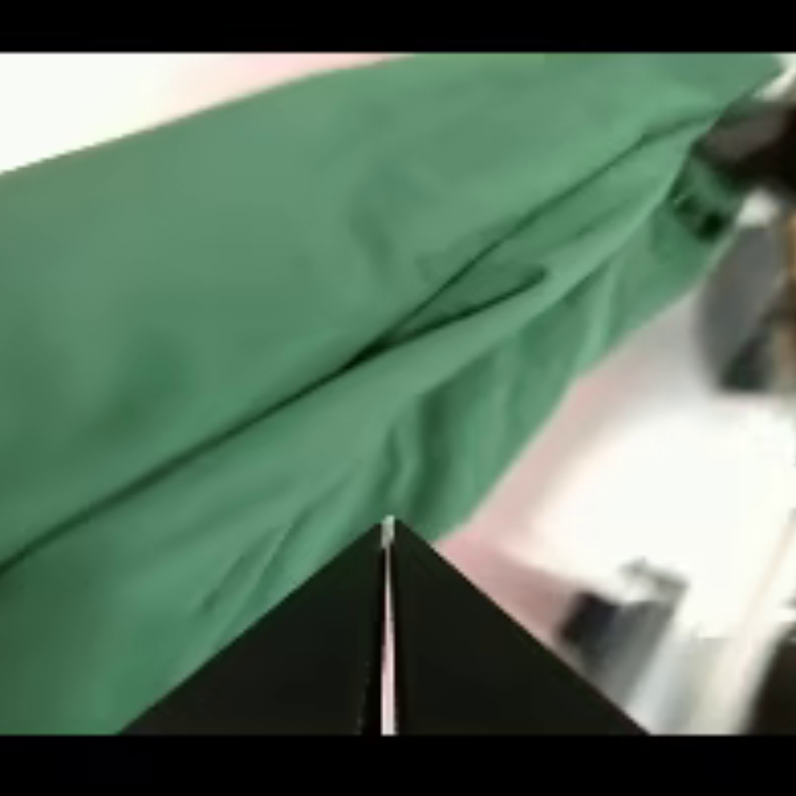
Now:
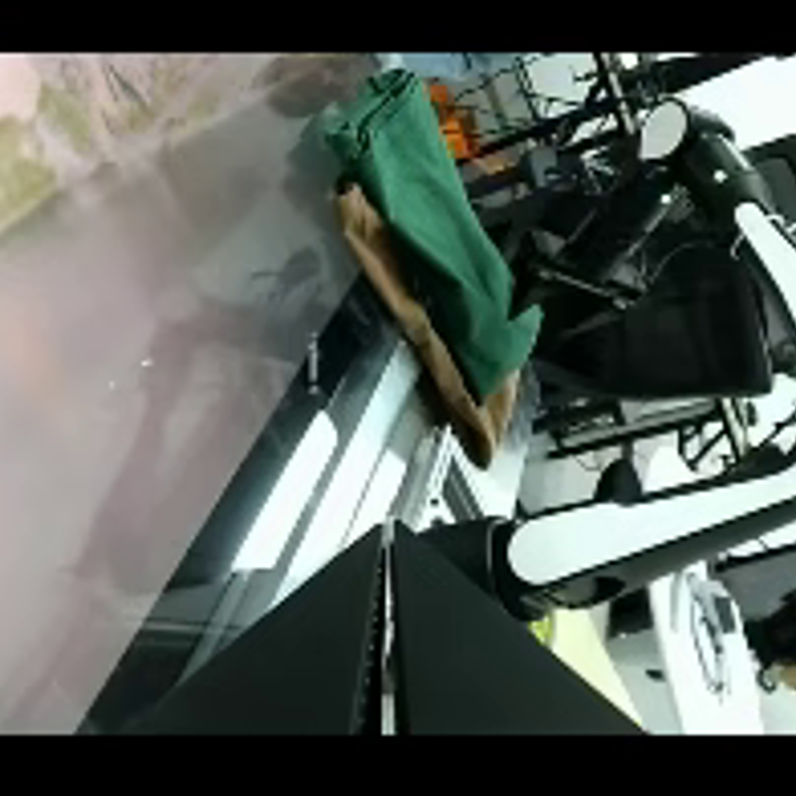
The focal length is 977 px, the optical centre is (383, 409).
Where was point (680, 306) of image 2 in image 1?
out of view
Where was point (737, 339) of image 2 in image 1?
out of view
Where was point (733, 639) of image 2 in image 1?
out of view
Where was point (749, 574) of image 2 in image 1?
out of view
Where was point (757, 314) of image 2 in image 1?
out of view
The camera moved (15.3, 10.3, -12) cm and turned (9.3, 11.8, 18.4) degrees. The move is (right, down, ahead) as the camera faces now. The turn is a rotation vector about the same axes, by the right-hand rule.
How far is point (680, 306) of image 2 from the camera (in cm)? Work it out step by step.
In image 1: out of view, so can't triangulate
Estimated depth ~ 169.1 cm
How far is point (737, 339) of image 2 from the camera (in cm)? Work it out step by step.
In image 1: out of view, so can't triangulate
Estimated depth ~ 166.0 cm
